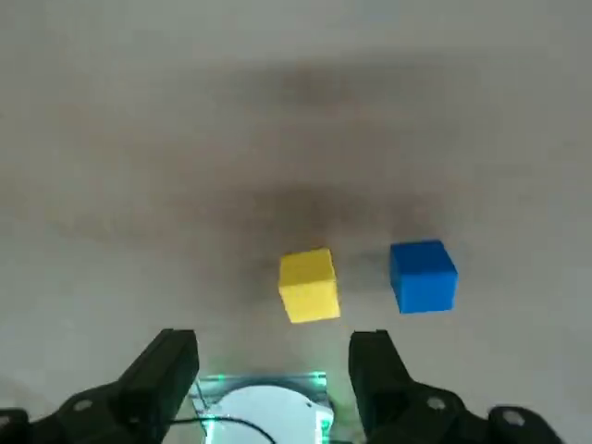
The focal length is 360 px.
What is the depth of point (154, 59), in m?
0.269
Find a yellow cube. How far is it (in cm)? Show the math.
Pixel: (307, 284)
Endpoints: (303, 252), (312, 321)
Apparent size = sqrt((312 - 303)^2 + (321 - 252)^2) = 70 px
Physical size: about 6.8 cm
Depth = focal length * physical size / apparent size = 360 * 6.8 / 70 = 35.0 cm
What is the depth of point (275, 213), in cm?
34.2
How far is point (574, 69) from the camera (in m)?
0.272
